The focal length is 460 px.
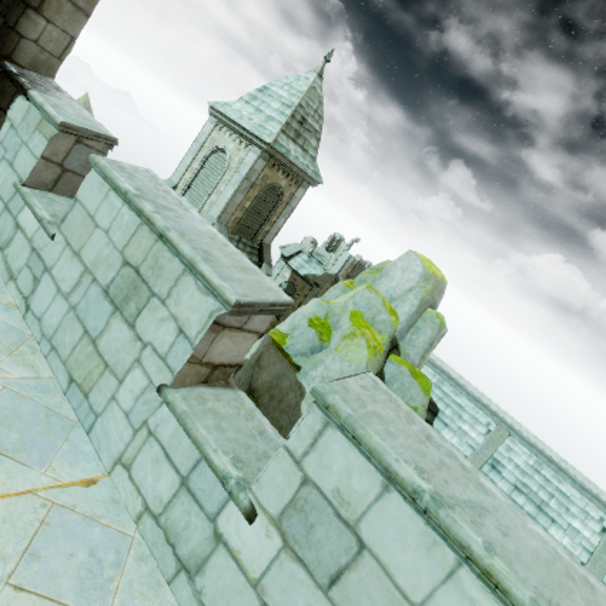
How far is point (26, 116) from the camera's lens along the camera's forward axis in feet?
16.6

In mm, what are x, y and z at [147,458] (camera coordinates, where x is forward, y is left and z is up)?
(3347, 1098, -1078)

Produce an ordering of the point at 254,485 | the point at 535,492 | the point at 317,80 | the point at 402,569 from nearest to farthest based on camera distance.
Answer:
1. the point at 402,569
2. the point at 254,485
3. the point at 535,492
4. the point at 317,80

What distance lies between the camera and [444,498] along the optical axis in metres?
2.40

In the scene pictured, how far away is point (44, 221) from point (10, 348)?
4.26 feet

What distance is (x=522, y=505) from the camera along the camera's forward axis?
22.3 m

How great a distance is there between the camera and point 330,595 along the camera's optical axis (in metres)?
2.56

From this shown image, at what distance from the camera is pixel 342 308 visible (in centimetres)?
1597

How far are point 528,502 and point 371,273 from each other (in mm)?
13324

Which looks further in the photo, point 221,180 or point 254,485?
point 221,180

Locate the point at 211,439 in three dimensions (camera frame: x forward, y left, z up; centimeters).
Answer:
(314, 61, -89)

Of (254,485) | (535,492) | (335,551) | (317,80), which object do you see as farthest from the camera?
(317,80)

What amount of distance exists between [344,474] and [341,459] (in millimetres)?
73

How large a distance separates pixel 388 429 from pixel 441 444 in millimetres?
412

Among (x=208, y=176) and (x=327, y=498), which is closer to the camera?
(x=327, y=498)

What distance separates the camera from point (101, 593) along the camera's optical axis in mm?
2789

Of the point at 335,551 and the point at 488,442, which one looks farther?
the point at 488,442

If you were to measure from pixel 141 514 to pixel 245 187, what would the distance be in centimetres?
2186

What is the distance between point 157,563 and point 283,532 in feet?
3.34

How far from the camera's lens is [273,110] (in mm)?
23895

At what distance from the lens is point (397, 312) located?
16519 mm

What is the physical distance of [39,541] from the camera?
281 cm

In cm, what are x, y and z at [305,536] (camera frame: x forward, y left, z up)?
(266, -2, -128)
